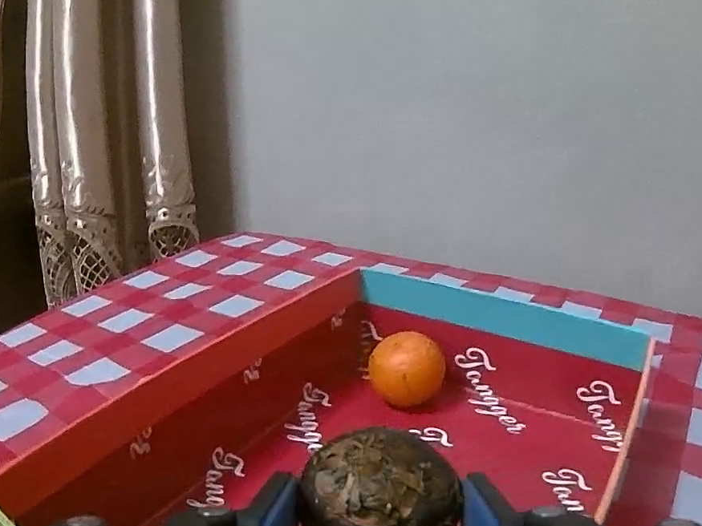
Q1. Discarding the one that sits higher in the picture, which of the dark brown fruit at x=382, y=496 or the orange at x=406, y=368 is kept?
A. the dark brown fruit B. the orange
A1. A

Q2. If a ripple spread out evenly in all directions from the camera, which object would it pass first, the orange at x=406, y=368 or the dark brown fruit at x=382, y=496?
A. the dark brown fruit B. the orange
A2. A

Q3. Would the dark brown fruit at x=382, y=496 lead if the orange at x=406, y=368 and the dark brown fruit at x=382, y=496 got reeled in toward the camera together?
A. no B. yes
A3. B

